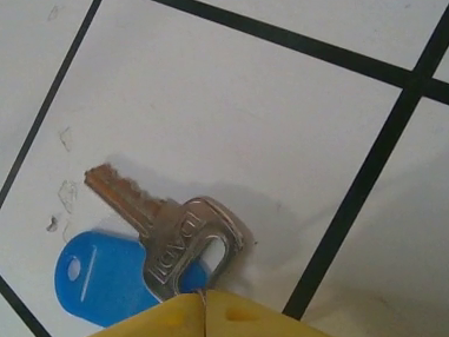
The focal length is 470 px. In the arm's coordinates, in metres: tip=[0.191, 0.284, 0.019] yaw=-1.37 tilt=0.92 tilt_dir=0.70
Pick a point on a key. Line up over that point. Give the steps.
Key: pixel (154, 219)
Spot straight below the gripper: (229, 317)
Gap right in the image ~ -0.018 m
Gap up in the image ~ 0.022 m
Image right, in the arm's axes = (cos(yaw), sin(yaw)) = (cos(-1.37), sin(-1.37)) = (0.199, -0.980)
Image up, in the arm's axes = (-sin(yaw), cos(yaw)) = (0.980, 0.199)
Move = gap right * image right + gap up * image up = -0.018 * (0.199, -0.980) + 0.022 * (0.980, 0.199) = (0.018, 0.022) m
Goal = tip + move = (0.191, 0.284) + (0.018, 0.022) = (0.209, 0.306) m
Length of the move = sqrt(0.018**2 + 0.022**2) = 0.028 m
Lined up before moving (within 0.02 m)? 0.028 >= 0.02, so no
